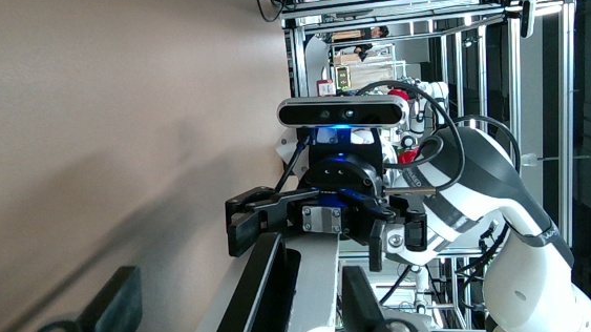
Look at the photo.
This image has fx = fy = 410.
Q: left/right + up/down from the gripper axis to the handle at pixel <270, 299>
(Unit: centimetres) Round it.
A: 1 centimetre right / 3 centimetres down
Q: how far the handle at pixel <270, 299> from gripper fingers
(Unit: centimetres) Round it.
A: 5 centimetres
